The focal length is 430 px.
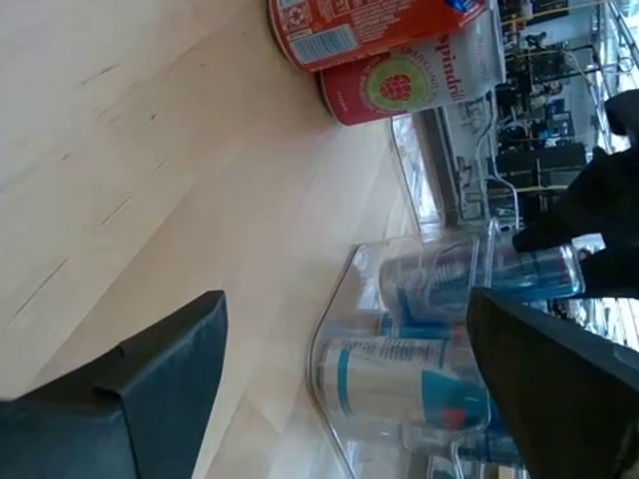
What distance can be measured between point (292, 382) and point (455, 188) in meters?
0.523

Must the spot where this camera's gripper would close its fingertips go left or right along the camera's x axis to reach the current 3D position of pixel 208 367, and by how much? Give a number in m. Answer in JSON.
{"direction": "left", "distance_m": 0.029}

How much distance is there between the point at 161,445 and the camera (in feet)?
0.224

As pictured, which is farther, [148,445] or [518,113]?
[518,113]

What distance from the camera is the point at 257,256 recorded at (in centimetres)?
23.9

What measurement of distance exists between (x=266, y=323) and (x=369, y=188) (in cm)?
20.4

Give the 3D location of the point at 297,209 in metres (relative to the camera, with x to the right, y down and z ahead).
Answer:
(-0.015, -0.020, 0.283)

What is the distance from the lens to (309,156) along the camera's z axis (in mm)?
304

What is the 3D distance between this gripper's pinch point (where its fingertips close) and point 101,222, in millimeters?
99

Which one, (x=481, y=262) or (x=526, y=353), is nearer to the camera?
(x=526, y=353)

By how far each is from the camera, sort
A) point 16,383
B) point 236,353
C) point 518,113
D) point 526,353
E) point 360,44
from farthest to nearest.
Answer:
point 518,113, point 360,44, point 236,353, point 16,383, point 526,353

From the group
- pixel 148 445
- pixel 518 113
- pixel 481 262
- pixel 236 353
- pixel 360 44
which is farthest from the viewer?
pixel 518 113

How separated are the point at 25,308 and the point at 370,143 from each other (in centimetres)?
34.2

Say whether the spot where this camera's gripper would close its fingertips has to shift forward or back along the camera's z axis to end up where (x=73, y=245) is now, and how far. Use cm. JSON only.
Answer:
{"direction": "forward", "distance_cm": 3.4}

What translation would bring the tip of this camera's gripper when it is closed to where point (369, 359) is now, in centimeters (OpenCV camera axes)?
(2.4, 5.7, 15.9)

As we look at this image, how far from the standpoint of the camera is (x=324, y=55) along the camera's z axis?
0.872 ft

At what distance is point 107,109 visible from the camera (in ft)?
0.524

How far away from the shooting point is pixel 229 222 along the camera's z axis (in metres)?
0.220

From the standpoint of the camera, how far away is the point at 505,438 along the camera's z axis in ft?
0.804

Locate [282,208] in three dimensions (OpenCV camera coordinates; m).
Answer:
(-0.023, -0.020, 0.268)

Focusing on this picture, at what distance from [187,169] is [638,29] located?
5.107 metres

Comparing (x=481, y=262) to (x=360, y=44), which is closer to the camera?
(x=360, y=44)

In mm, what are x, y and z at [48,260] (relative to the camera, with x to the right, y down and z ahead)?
(-88, 7, 136)

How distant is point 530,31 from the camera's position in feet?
13.191

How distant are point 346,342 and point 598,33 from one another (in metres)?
4.765

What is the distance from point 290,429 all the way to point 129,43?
0.721 ft

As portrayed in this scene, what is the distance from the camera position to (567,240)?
11.23 inches
